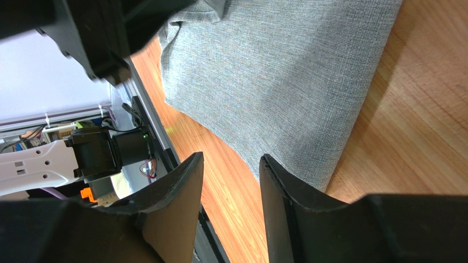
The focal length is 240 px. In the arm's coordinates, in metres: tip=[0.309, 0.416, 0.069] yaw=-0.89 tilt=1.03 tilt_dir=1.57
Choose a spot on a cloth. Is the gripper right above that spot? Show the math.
Cloth: at (267, 70)
Spot straight below the gripper: (281, 140)
Gap right in the image ≈ -0.018 m
Gap up in the image ≈ 0.051 m
Image right, in the arm's axes = (cos(yaw), sin(yaw)) = (cos(-0.89), sin(-0.89)) = (0.629, -0.777)
Image up, in the arm's axes = (-sin(yaw), cos(yaw)) = (0.777, 0.629)
Move = gap right × image right + gap up × image up = -0.018 × (0.629, -0.777) + 0.051 × (0.777, 0.629) = (0.028, 0.046) m
New position = tip + move = (0.309, 0.416) + (0.028, 0.046) = (0.337, 0.462) m
Distance to move = √(0.028² + 0.046²) = 0.054 m
Lined up (within 0.02 m)? 0.054 ≥ 0.02, so no
